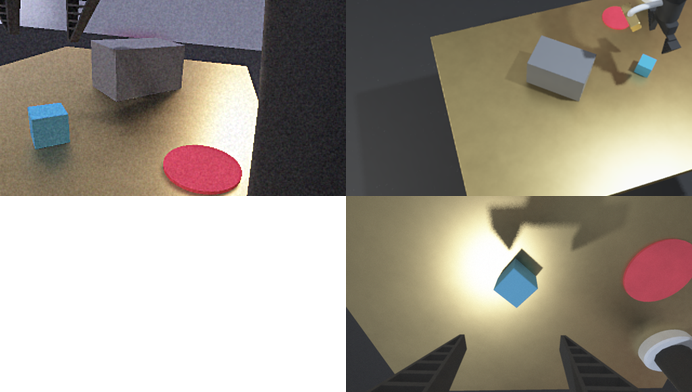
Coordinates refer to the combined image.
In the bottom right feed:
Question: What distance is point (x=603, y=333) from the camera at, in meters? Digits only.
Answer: 0.294

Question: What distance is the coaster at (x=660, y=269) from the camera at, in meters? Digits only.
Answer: 0.230

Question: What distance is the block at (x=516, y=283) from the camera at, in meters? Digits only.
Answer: 0.206

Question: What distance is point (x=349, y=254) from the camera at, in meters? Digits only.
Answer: 0.238

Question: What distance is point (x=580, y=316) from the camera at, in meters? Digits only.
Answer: 0.278

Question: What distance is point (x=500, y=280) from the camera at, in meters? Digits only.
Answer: 0.214

